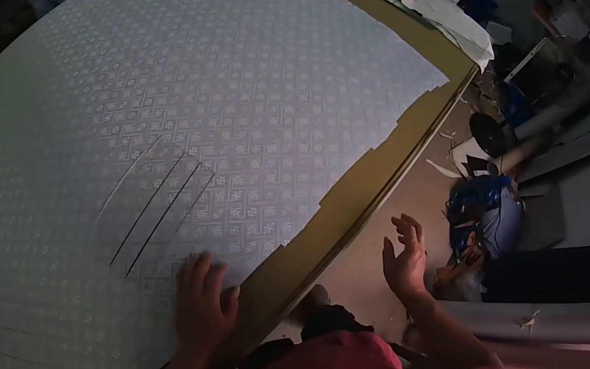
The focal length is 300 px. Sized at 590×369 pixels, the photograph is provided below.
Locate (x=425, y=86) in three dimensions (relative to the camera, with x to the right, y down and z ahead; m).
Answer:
(0.352, -0.268, 0.724)

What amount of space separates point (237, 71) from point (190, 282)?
46.2cm

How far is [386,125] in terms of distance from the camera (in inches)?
25.62

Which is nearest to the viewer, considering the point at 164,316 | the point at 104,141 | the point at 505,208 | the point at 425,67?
the point at 164,316

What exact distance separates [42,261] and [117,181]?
0.789 feet

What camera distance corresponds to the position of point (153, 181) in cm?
52.5

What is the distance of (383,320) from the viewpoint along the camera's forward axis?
1.324m

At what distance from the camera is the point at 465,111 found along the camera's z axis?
6.742ft

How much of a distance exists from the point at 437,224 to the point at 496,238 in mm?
376

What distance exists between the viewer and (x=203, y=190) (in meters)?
0.536

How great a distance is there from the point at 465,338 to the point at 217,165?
0.517 meters

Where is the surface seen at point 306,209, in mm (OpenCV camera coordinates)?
(21, 45, 554)

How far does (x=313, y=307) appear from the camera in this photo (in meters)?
1.261

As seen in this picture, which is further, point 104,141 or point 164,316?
point 104,141

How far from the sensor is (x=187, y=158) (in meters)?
0.551

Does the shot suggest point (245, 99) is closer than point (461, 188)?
Yes

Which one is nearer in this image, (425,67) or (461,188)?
(425,67)

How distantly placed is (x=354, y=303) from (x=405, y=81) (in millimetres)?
1026

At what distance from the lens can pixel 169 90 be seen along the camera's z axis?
599mm

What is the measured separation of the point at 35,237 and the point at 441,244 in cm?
180.0

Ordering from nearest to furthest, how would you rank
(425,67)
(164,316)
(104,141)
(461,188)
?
(164,316) → (104,141) → (425,67) → (461,188)

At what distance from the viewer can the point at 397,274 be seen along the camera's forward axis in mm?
464

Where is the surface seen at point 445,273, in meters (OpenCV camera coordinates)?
(0.865, 0.506, 1.508)
